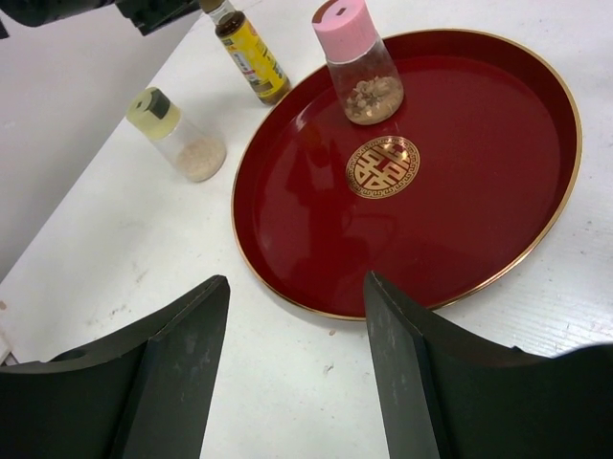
(1) What is the depth value of the point at [464, 43]?
(A) 356 millimeters
(B) 202 millimeters
Solution: A
(2) I want to know how far the point at [215, 258] is from the camera.
(A) 216 millimeters
(B) 392 millimeters
(C) 66 millimeters
(D) 119 millimeters
Solution: B
(3) Can you estimate how far the point at [518, 92] is from the point at [483, 316]?
(A) 60 millimeters
(B) 109 millimeters
(C) 199 millimeters
(D) 33 millimeters
Solution: C
(4) Please determine how far apart the point at [398, 149] and the point at [123, 313] are.
(A) 342 millimeters
(B) 183 millimeters
Solution: A
(5) How far off is the point at [483, 316] from whoever took this picture?
(A) 257 millimeters
(B) 131 millimeters
Solution: A
(6) depth of the point at [398, 149]
(A) 701 millimeters
(B) 349 millimeters
(C) 86 millimeters
(D) 174 millimeters
Solution: B
(7) Could you figure out which of the point at [224, 159] and the point at [518, 92] is farther away?
(A) the point at [224, 159]
(B) the point at [518, 92]
Solution: A
(8) How far away from the viewer does the point at [123, 313] sit?
(A) 191 millimeters
(B) 418 millimeters
Solution: B
